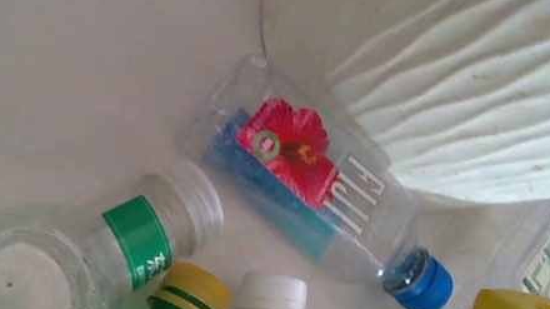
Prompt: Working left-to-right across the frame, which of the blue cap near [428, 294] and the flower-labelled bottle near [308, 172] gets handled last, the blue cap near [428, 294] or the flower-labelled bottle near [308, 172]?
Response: The blue cap.

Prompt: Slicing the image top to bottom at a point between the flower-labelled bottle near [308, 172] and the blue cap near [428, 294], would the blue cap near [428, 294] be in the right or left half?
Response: Right.

